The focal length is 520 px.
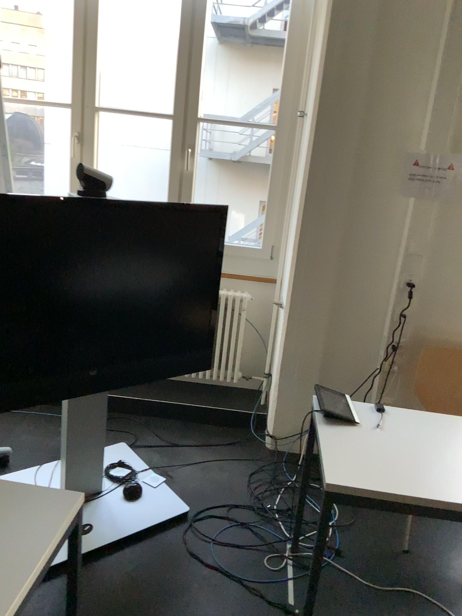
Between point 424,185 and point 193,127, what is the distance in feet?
4.57

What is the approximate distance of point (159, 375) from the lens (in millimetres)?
2442

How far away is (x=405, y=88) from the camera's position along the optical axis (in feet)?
8.15

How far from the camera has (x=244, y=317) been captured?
3.34 metres

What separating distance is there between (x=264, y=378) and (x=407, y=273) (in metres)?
1.23

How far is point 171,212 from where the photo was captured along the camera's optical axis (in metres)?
2.28

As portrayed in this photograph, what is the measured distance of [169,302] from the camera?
238cm

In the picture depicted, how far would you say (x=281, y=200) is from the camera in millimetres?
3142

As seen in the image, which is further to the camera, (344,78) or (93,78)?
(93,78)

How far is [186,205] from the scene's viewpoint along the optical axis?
7.75 feet

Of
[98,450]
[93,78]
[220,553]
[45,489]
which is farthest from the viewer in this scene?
[93,78]

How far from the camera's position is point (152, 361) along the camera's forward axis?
2.41m

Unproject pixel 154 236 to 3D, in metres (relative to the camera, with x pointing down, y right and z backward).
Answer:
(-0.31, -0.33, -2.24)

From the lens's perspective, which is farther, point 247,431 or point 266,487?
point 247,431

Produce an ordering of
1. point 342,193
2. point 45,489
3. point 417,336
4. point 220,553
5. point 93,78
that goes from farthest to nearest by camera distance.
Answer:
point 93,78, point 417,336, point 342,193, point 220,553, point 45,489

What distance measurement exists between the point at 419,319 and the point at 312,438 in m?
1.02

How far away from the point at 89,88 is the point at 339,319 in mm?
2016

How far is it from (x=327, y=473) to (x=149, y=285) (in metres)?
1.13

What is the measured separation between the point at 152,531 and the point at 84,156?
7.22 ft

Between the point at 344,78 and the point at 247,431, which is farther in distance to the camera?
the point at 247,431

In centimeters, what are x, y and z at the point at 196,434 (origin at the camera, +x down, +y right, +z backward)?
(76, -21, -311)

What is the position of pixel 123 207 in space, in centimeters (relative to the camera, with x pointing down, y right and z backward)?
(-41, -44, -210)

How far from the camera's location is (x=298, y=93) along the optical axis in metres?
2.89
